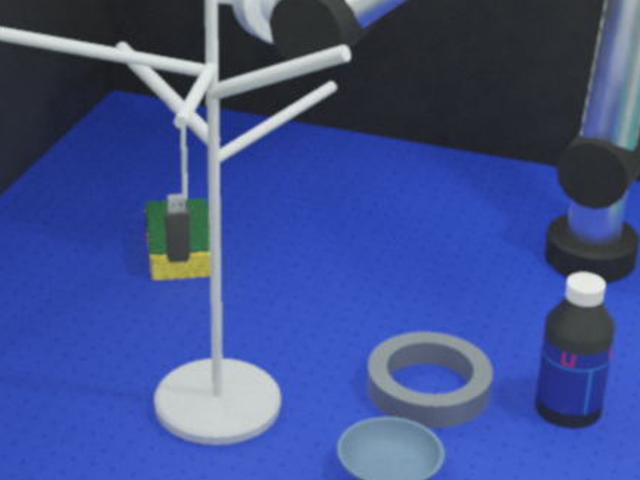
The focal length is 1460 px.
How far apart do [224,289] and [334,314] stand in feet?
0.376

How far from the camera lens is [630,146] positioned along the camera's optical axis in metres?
1.393

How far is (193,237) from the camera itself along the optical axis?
1.436 meters

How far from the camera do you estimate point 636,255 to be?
4.772 ft

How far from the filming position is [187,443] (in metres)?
1.222

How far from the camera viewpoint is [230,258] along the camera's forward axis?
4.830 feet

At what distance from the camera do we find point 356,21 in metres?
1.249

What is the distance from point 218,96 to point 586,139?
43.9cm

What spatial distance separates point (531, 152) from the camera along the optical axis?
5.424ft

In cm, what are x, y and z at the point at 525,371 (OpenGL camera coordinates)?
(18.5, -11.9, -132.2)

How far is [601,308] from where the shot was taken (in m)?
1.213

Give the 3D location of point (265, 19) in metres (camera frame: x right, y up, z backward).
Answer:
(-0.051, 0.207, -1.370)

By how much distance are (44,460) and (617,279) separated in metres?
0.594

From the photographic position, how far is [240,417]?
1232mm

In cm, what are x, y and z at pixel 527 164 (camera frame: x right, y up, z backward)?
(23.3, 8.5, -165.7)
